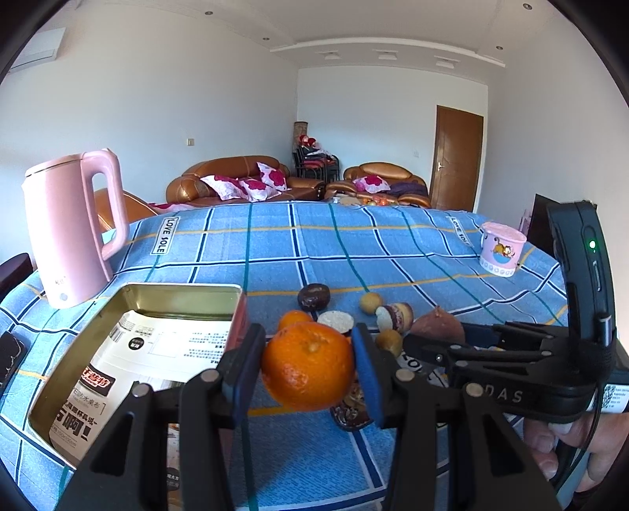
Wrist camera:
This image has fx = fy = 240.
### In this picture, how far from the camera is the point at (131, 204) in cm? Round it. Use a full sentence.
The point at (131, 204) lies at roughly 89 centimetres from the camera.

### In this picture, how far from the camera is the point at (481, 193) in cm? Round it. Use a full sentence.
The point at (481, 193) lies at roughly 331 centimetres from the camera.

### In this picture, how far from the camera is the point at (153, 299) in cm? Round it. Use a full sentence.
The point at (153, 299) lies at roughly 23 centimetres from the camera.

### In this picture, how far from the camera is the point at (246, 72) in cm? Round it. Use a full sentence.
The point at (246, 72) lies at roughly 253 centimetres from the camera.

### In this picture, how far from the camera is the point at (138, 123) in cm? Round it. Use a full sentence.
The point at (138, 123) lies at roughly 158 centimetres from the camera.

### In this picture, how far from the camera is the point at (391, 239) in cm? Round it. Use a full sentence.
The point at (391, 239) lies at roughly 43 centimetres from the camera.

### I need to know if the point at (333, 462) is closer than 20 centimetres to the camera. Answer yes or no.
yes

